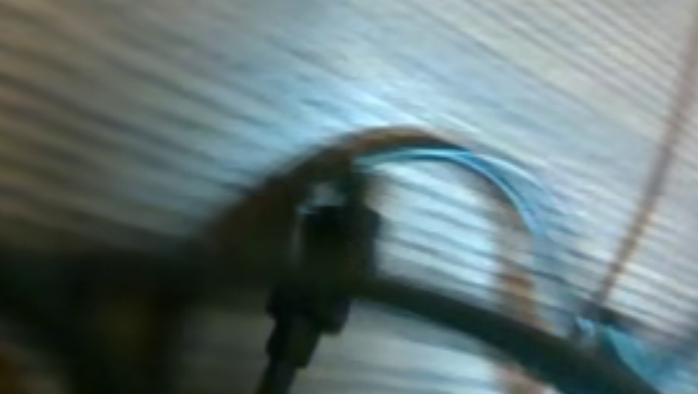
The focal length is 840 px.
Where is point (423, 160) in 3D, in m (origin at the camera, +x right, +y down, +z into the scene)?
(0.010, -0.005, 0.126)

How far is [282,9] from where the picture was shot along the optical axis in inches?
3.98

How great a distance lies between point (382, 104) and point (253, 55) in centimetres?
2.4

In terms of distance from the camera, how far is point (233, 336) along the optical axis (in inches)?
4.32

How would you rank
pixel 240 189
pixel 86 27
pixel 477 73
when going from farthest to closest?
pixel 477 73 → pixel 240 189 → pixel 86 27

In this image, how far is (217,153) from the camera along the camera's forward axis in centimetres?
10.0

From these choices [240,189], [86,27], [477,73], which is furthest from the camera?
[477,73]

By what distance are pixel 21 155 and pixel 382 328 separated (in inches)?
2.58

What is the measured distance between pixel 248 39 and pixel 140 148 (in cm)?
1.9

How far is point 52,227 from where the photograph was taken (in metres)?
0.088

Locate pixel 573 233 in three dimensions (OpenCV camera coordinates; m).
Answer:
(0.039, 0.006, 0.159)

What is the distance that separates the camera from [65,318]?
9.2 cm

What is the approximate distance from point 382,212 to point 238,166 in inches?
1.09

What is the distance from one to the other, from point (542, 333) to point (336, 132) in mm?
69

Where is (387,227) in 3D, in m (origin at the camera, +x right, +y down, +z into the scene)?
(0.005, 0.004, 0.125)

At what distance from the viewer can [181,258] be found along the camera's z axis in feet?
0.331

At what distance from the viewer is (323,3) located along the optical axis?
10.5 centimetres

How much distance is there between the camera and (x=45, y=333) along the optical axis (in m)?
0.090

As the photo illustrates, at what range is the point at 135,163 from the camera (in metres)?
0.093

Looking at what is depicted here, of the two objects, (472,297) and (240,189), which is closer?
(240,189)

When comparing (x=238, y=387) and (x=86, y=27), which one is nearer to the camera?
(x=86, y=27)

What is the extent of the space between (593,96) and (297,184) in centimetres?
6.5
